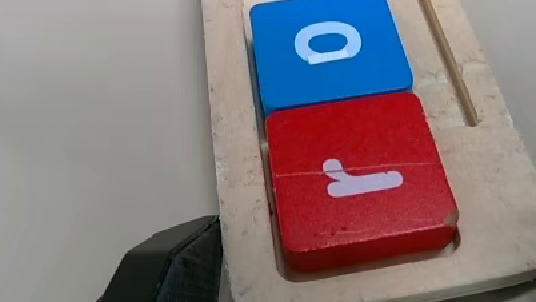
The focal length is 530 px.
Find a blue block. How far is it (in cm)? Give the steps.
Position in the image: (327, 47)
Edges: (256, 60), (398, 35)
Apparent size = √((398 − 256)² + (60 − 35)²) = 144 px
Actual size ≈ 3.1 cm
Depth = focal length × actual size ÷ apparent size = 530 × 3.1 ÷ 144 = 11.4 cm
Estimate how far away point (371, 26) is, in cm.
11.5
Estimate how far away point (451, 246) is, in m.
0.09
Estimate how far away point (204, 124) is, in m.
0.12
